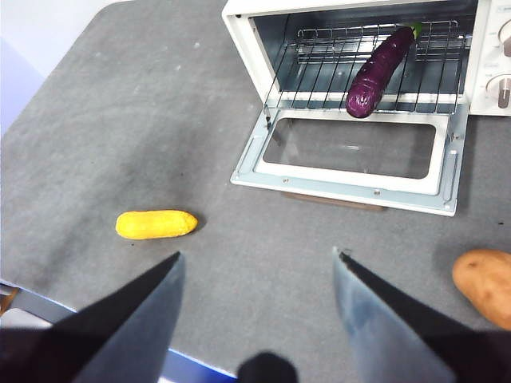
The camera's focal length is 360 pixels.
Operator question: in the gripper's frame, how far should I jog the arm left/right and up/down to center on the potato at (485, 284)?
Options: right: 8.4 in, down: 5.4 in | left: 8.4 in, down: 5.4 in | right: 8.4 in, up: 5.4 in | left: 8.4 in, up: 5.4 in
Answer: right: 8.4 in, down: 5.4 in
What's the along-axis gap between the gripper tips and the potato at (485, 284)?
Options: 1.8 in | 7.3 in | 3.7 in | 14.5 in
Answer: 7.3 in
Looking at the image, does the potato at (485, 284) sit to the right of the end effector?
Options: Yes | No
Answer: Yes
